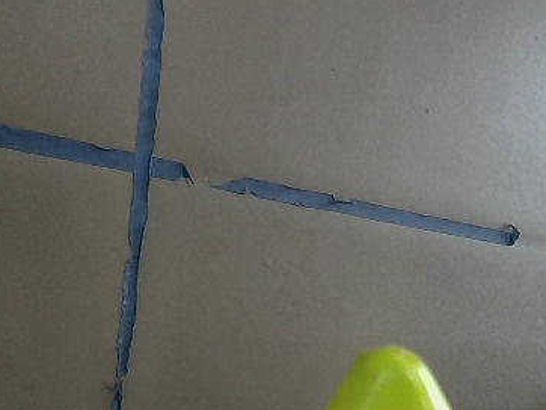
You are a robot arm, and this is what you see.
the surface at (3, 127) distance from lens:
31.4 cm
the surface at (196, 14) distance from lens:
37.7 cm
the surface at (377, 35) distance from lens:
45.4 cm
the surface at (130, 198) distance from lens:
34.7 cm
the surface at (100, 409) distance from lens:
32.9 cm
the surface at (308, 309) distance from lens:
40.6 cm
